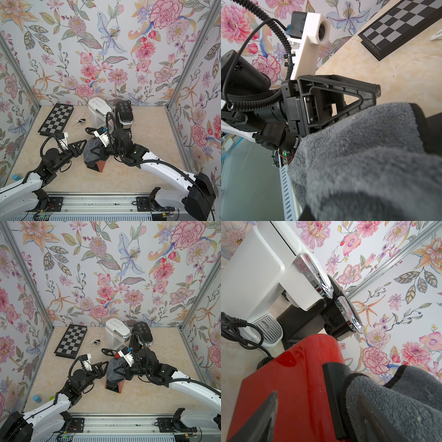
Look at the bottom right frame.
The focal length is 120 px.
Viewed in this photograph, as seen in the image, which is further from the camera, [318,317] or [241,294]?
[318,317]

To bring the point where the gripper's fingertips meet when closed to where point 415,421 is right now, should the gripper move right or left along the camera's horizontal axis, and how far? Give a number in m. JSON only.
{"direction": "right", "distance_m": 0.065}

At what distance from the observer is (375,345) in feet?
2.54

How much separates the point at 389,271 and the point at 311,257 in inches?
29.27

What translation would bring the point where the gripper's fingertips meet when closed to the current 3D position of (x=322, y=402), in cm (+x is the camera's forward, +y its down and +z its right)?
(2.5, 1.6, 0.1)

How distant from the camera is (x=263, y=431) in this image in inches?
2.75

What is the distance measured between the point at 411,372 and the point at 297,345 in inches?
5.52

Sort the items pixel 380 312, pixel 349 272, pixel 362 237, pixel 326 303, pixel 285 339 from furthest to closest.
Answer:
pixel 380 312 > pixel 349 272 > pixel 362 237 > pixel 285 339 > pixel 326 303

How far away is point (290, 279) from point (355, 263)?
1.866 ft

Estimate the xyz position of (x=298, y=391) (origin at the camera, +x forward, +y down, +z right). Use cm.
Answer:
(14.1, 6.4, -3.9)

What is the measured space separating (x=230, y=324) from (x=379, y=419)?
0.27 meters

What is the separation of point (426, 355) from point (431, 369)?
62 mm

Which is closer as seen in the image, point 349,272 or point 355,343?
point 349,272

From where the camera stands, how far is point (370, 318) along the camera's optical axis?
0.82 m

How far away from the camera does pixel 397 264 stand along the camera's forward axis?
804 mm

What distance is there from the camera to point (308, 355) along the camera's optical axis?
160mm

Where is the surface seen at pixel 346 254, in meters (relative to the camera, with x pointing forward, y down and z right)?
(0.631, -0.365, 0.072)

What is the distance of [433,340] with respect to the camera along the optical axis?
0.66 meters

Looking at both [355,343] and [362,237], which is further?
[355,343]

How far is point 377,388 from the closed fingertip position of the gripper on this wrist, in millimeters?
46

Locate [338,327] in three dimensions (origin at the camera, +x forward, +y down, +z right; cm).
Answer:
(36.4, -1.1, 1.7)

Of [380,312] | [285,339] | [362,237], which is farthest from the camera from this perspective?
[380,312]

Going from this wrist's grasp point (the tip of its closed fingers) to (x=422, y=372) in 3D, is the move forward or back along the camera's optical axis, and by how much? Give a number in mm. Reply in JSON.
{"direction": "forward", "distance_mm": 28}

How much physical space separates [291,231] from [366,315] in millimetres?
687

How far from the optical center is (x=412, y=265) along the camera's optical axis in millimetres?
765

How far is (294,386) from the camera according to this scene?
0.15m

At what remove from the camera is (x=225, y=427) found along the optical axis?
0.592 ft
